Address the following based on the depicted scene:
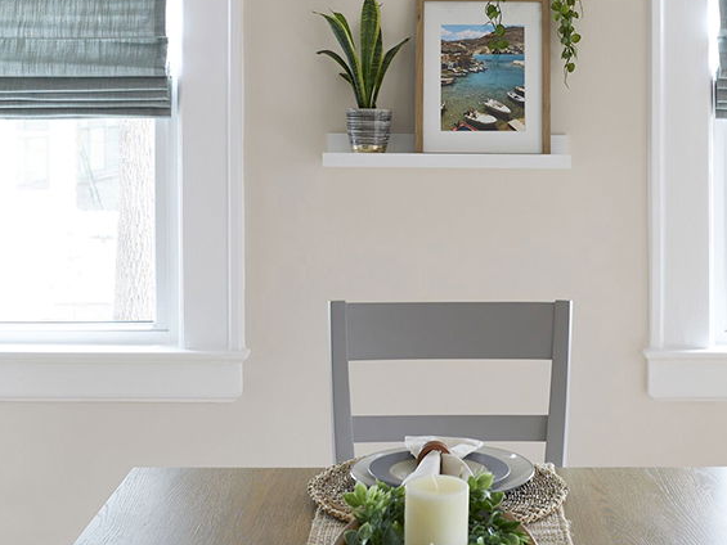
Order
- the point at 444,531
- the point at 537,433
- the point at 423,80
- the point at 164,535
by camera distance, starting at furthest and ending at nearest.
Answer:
the point at 423,80 → the point at 537,433 → the point at 164,535 → the point at 444,531

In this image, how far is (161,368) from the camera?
2.84m

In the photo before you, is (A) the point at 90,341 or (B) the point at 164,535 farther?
(A) the point at 90,341

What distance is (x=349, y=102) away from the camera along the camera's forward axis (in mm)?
2767

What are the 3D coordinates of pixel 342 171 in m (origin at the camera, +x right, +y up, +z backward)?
(-0.05, 0.23, -2.79)

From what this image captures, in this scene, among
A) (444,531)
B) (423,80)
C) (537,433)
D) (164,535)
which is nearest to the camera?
(444,531)

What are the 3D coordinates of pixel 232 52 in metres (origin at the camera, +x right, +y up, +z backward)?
(-0.29, 0.50, -2.77)

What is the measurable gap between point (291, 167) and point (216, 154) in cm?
17

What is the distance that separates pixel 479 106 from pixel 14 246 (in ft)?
3.74

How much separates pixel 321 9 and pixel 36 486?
126 cm

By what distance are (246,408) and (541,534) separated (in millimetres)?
1351

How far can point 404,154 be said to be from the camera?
106 inches

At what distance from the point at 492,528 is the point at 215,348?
5.29 feet

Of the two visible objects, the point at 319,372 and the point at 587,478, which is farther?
the point at 319,372

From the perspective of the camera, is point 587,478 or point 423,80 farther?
point 423,80

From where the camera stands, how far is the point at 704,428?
2787 millimetres

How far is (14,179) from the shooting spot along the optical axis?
2.94 meters

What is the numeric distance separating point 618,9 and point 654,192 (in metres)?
0.42

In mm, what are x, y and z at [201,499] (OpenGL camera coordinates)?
(-226, -318, -1795)

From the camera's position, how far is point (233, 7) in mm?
2753

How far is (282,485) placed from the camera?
6.02 feet

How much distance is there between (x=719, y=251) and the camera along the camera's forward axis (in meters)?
2.80

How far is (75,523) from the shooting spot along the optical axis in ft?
9.59
